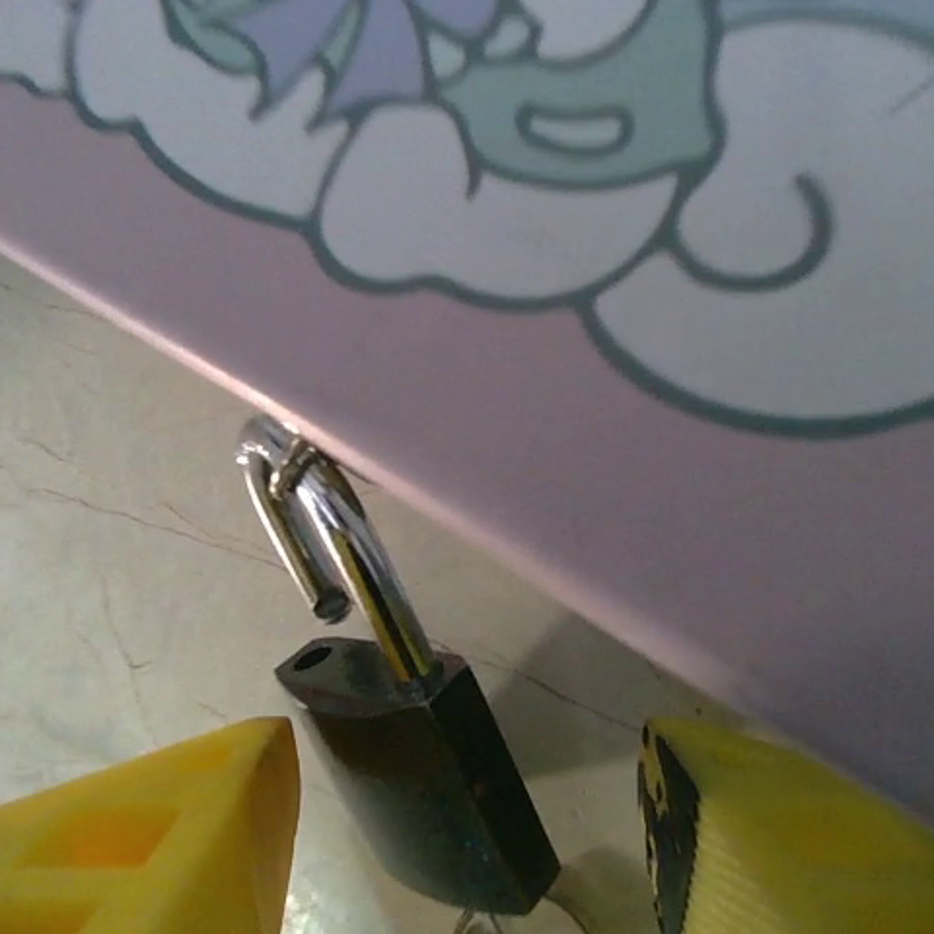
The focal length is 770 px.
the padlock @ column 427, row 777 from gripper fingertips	1.2cm
